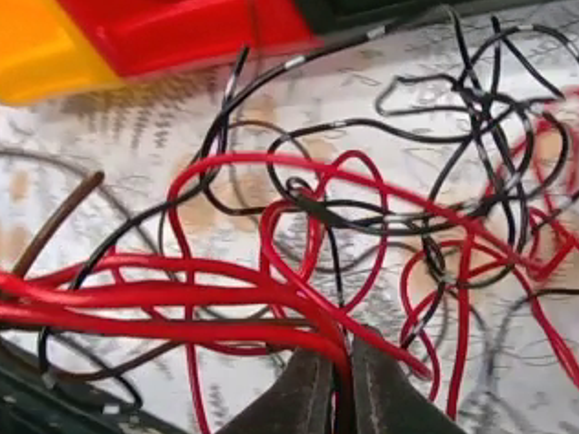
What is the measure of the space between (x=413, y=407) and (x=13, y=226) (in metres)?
0.431

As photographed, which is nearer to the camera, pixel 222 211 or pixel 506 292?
pixel 506 292

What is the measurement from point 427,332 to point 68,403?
258mm

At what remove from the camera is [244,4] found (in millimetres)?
273

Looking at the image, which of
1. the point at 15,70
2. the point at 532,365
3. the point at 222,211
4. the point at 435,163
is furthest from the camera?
the point at 15,70

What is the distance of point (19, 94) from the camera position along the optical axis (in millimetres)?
414

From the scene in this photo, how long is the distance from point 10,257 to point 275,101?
0.249 metres

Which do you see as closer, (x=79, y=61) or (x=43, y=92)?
(x=79, y=61)

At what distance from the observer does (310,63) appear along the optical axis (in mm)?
309

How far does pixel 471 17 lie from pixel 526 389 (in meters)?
0.131

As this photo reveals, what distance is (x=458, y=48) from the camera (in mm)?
258

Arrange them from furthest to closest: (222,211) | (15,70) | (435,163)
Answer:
(15,70)
(222,211)
(435,163)

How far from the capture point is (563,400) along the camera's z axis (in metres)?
0.223

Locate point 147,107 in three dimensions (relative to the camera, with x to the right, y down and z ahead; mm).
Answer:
(-73, -57, 386)

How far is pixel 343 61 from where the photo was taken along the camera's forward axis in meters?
0.296

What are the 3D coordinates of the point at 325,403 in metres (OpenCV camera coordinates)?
(0.005, 0.026, 0.100)

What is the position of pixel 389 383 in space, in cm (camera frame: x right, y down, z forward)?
(1.5, 2.5, 10.6)

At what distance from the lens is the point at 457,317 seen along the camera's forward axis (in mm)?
251

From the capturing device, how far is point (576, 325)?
0.222 meters

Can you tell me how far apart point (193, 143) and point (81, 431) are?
0.615 ft

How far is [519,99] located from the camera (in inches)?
9.48

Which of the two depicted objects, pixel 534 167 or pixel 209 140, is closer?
pixel 534 167
